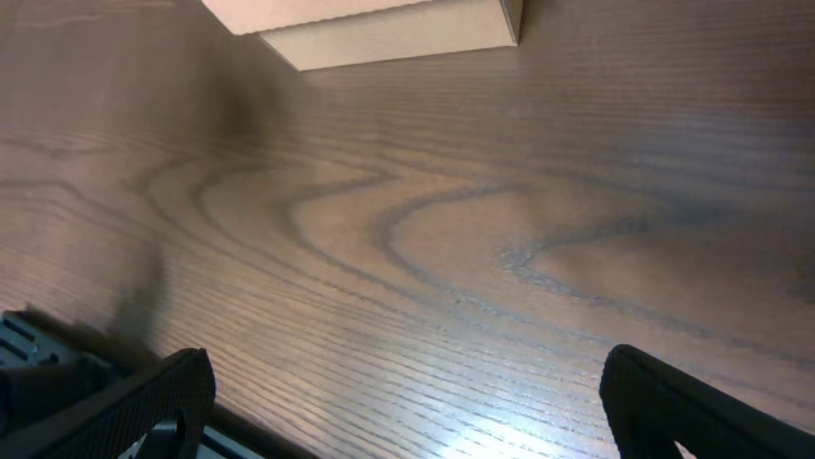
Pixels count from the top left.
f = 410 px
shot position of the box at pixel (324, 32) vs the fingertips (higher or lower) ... Higher
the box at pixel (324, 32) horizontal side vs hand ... Left
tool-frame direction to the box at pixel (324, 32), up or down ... Up
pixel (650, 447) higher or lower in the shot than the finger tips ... Lower
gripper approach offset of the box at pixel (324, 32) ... 24.7 centimeters
